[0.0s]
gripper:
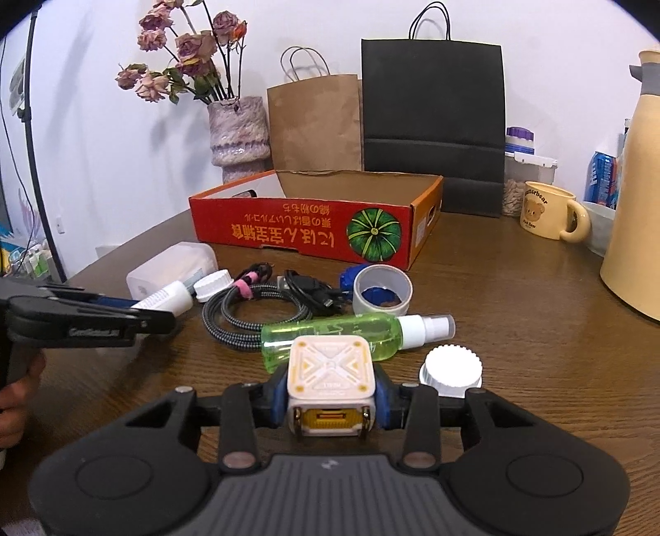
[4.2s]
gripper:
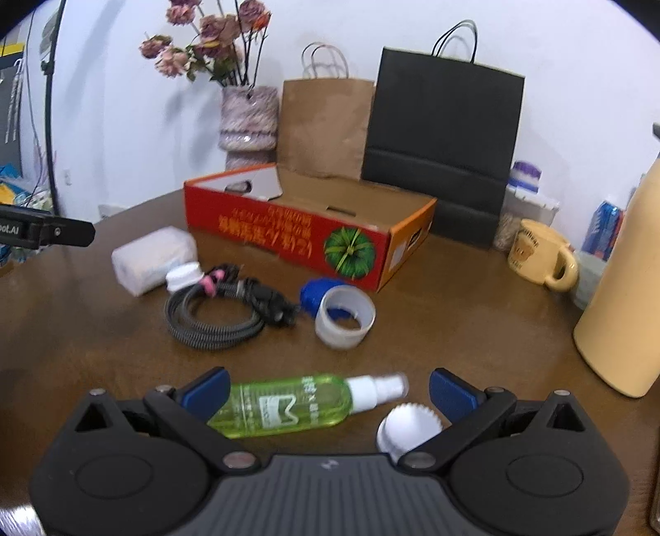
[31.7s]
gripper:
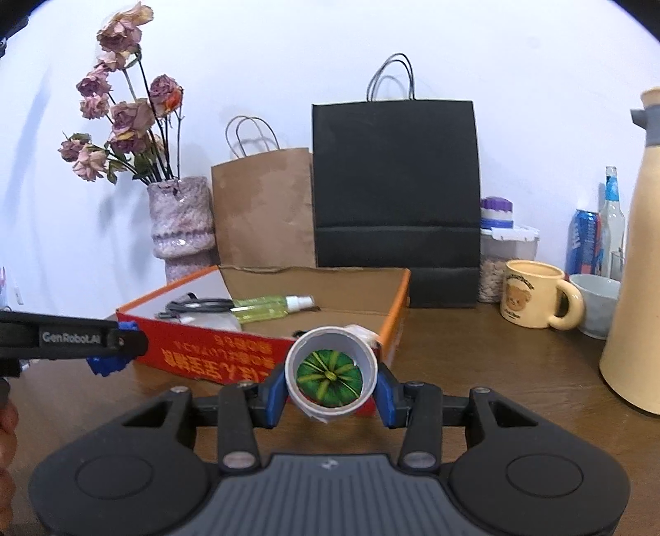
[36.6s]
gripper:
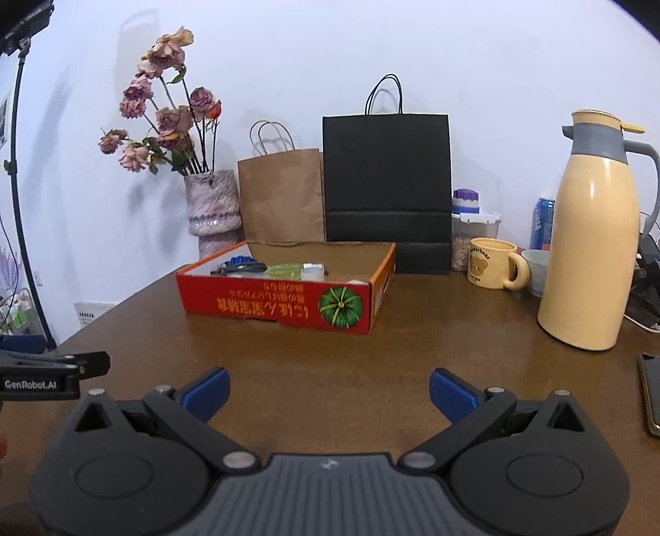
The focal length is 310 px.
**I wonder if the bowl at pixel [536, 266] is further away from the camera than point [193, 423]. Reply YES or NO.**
YES

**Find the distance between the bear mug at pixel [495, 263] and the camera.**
49.5 centimetres

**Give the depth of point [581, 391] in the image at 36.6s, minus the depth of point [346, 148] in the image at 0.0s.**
-31.2 centimetres

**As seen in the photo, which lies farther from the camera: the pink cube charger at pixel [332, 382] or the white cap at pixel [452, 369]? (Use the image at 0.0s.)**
the white cap

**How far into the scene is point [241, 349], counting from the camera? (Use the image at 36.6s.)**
37.6 centimetres

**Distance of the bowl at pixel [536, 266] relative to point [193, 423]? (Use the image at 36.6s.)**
54.4 centimetres

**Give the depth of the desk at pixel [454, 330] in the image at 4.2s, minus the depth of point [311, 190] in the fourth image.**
-35.8 centimetres

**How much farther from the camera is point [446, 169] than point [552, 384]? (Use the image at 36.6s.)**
26.5 centimetres

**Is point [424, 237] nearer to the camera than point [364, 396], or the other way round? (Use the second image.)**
point [364, 396]

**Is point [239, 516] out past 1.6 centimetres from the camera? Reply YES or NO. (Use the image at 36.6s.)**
YES

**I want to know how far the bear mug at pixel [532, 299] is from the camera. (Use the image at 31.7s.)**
35.2 centimetres

